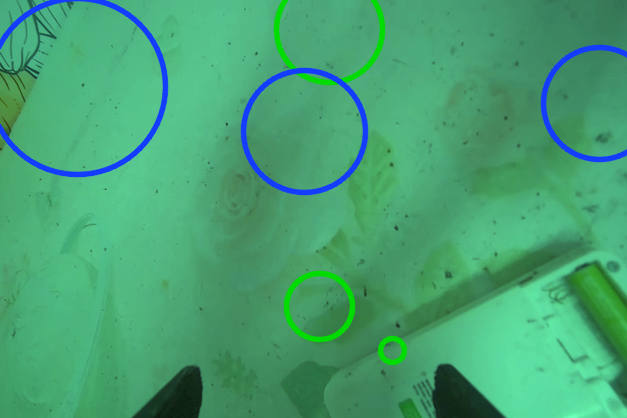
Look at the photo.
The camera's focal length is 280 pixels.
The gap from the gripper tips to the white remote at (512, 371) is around 82 millimetres.
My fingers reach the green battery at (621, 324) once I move 115 millimetres right, 8 millimetres up and 16 millimetres forward.
